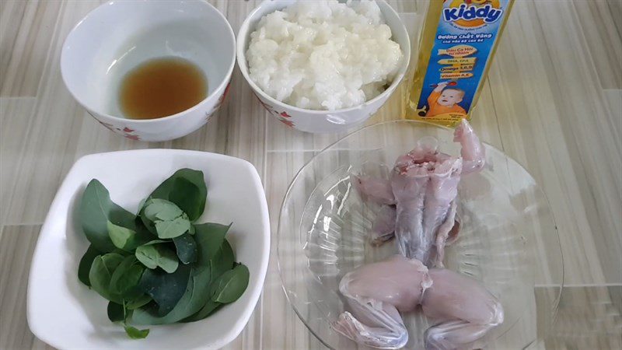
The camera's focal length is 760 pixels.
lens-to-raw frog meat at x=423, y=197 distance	0.546 m
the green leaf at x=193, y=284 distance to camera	0.511 m
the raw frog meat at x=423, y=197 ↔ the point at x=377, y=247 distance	0.054 m
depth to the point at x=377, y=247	0.567 m
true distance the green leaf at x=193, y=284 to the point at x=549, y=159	0.309 m
